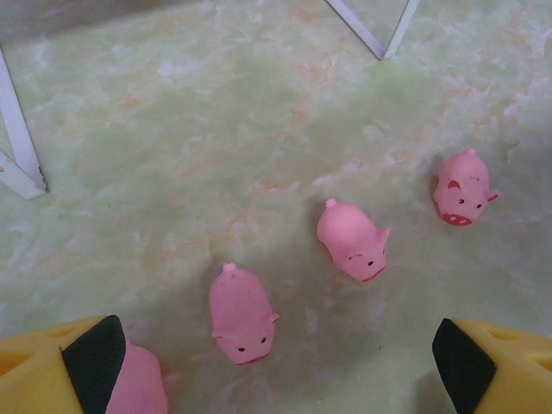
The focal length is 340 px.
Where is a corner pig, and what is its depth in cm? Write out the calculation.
Location: (462, 194)
Endpoints: (446, 160), (477, 216)
Size in pixels = √((477 − 446)² + (216 − 160)²) = 64 px
Physical size ≈ 4.1 cm
Depth = focal length × physical size ÷ size in pixels = 340 × 4.1 ÷ 64 = 21.8 cm
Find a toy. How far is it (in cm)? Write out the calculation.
Location: (355, 245)
Endpoints: (319, 219), (386, 262)
Size in pixels = √((386 − 319)² + (262 − 219)²) = 80 px
Physical size ≈ 4.4 cm
Depth = focal length × physical size ÷ size in pixels = 340 × 4.4 ÷ 80 = 18.7 cm
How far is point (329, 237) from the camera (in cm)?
19.4
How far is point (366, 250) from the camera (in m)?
0.183
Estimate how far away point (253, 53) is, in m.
0.279
